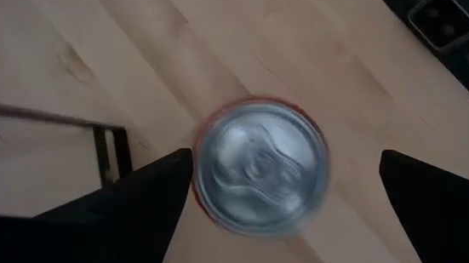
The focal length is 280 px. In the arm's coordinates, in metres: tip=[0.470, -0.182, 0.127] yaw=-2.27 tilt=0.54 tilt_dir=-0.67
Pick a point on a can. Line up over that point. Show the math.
Can: pixel (261, 154)
Where the gripper would land: (280, 167)
Offset right in the picture ≈ -0.015 m
Offset up in the picture ≈ 0.010 m
Picture right, in the arm's axes = (cos(yaw), sin(yaw)) = (cos(-2.27), sin(-2.27)) = (-0.644, -0.765)
Picture up, in the arm's axes = (-sin(yaw), cos(yaw)) = (0.765, -0.644)
Move = offset right · picture right + offset up · picture up = -0.015 · (-0.644, -0.765) + 0.010 · (0.765, -0.644) = (0.017, 0.005) m
Target = tip + move = (0.470, -0.182) + (0.017, 0.005) = (0.487, -0.177) m
Length of the move = √(0.017² + 0.005²) = 0.018 m
Lined up to begin with (within 0.02 m)? 0.018 < 0.02, so yes
